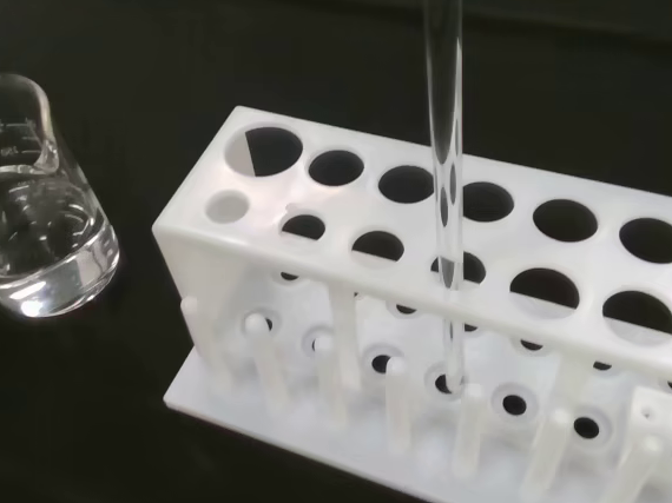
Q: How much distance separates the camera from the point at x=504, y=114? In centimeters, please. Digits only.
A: 41.4
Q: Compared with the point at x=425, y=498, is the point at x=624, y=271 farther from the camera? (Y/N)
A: N.
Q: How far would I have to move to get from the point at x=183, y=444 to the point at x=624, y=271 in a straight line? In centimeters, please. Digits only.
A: 18.6
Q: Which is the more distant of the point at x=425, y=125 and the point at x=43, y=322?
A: point at x=425, y=125
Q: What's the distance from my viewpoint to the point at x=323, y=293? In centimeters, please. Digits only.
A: 34.1
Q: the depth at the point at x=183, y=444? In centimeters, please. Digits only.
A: 30.3
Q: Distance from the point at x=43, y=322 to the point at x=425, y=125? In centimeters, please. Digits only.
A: 22.9
